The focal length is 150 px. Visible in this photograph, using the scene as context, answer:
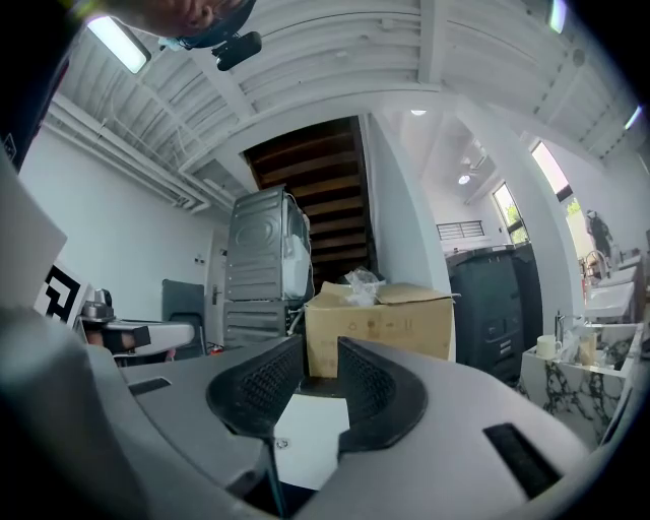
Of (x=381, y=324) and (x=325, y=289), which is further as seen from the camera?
(x=325, y=289)

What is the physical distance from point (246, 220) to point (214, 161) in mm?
1290

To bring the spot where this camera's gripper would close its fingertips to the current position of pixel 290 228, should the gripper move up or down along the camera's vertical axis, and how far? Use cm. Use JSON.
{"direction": "up", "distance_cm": 27.8}

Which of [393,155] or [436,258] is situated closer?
[436,258]

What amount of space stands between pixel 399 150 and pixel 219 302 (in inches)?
116.76

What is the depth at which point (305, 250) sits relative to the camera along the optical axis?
1172 mm

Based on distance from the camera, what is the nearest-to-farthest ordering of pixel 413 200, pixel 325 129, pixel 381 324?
pixel 381 324 < pixel 413 200 < pixel 325 129

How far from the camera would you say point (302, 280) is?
1039 mm

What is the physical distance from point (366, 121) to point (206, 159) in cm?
174.6

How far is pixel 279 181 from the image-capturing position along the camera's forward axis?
1.625 metres

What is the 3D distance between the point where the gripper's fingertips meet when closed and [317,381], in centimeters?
51.6

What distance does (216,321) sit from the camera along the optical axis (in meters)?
2.051

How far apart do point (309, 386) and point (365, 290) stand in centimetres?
41.5

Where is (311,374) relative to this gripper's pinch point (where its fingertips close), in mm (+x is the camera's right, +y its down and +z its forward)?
(-42, 384, 397)

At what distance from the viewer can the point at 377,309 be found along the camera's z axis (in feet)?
1.534

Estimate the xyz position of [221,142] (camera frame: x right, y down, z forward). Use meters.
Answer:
(-0.983, -1.125, 1.097)

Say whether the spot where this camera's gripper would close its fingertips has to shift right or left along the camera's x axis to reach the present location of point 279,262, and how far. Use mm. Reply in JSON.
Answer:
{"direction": "left", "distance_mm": 262}

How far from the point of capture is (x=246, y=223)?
1.029 m

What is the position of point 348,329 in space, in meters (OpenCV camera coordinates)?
(0.083, 0.235, 0.485)

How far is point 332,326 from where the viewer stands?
1.652 feet

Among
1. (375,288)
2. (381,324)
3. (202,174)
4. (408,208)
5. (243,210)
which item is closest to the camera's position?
(381,324)

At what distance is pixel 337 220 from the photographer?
2.006 m

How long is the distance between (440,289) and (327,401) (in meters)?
0.665

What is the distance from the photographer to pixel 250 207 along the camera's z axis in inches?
41.54

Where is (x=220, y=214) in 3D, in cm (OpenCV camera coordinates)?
(-185.5, -80.5, 239.6)

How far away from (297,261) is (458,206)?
4.207 m

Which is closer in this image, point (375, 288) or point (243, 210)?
point (375, 288)
